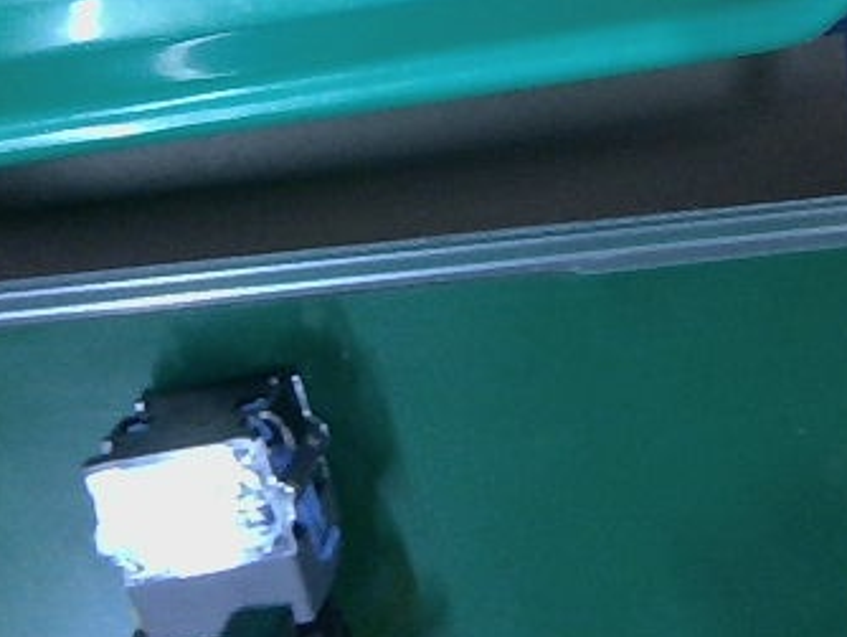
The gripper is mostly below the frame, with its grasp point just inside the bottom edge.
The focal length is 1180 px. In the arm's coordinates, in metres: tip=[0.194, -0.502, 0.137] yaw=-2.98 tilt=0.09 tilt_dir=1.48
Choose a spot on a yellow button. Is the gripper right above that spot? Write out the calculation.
Yellow button: pixel (229, 559)
Where the gripper would land: (629, 420)
Offset right in the image ~ -0.076 m
Offset up in the image ~ -0.020 m
Image right, in the arm's axes = (cos(yaw), sin(yaw)) = (cos(-2.98), sin(-2.98)) = (-0.987, -0.161)
Image up, in the arm's axes = (-sin(yaw), cos(yaw)) = (0.161, -0.987)
Move = offset right * image right + offset up * image up = -0.076 * (-0.987, -0.161) + (-0.020) * (0.161, -0.987) = (0.072, 0.032) m
Target = tip + move = (0.194, -0.502) + (0.072, 0.032) = (0.266, -0.470) m
Distance to move = sqrt(0.072**2 + 0.032**2) = 0.079 m
Lined up (within 0.02 m)? 0.079 >= 0.02, so no
